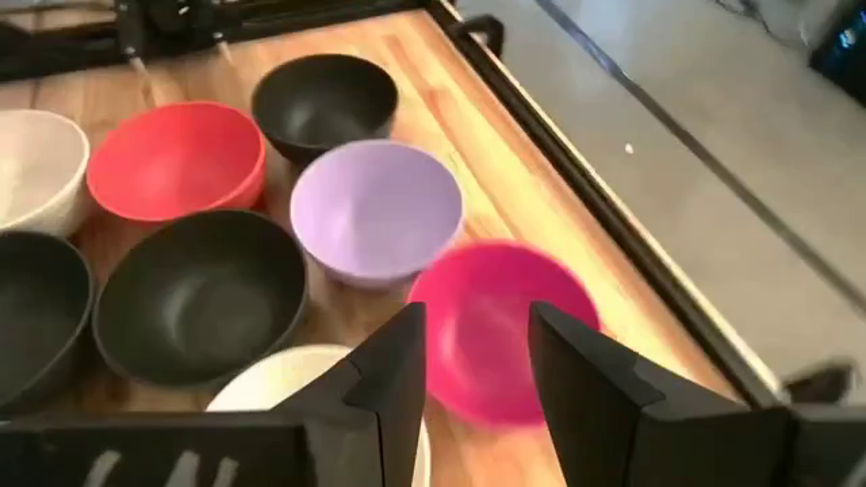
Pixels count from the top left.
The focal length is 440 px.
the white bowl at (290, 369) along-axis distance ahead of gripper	16.1 cm
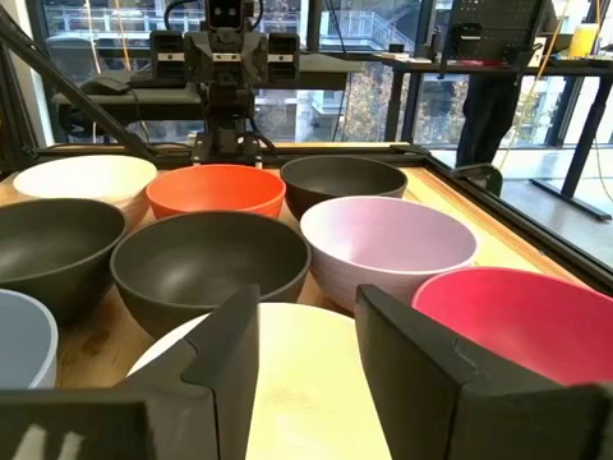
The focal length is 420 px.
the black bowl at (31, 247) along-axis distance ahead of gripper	27.1 cm
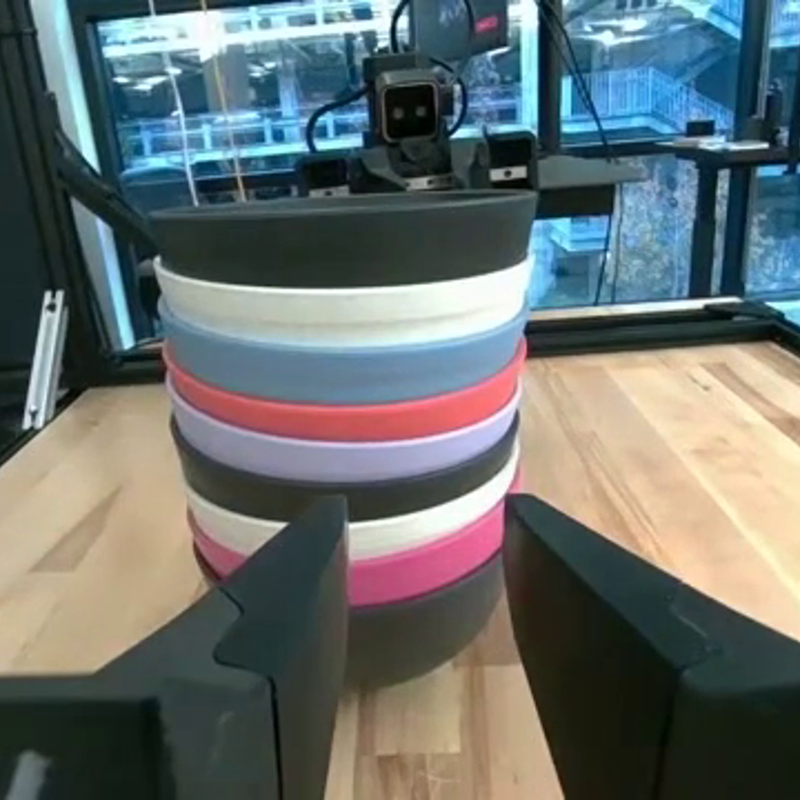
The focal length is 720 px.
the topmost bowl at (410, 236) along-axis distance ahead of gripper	13.2 cm
